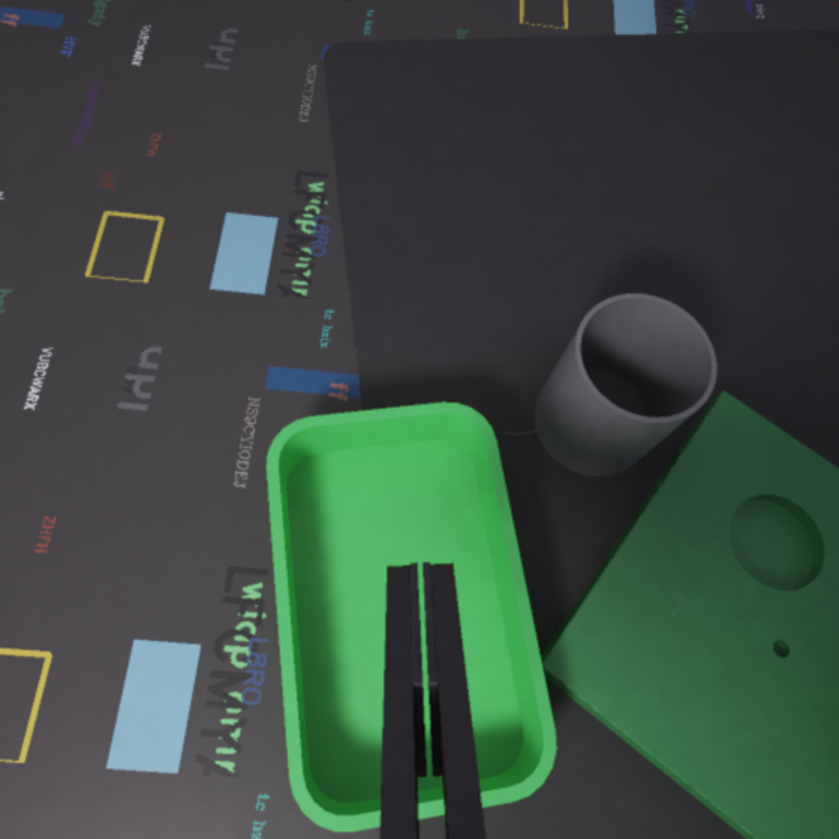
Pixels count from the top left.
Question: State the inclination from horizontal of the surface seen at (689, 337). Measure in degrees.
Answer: 90

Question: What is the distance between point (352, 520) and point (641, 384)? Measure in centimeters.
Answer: 12.5

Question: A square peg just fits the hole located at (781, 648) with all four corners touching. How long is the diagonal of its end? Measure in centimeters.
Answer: 0.6

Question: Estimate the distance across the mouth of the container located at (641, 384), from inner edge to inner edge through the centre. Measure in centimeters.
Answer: 4.4

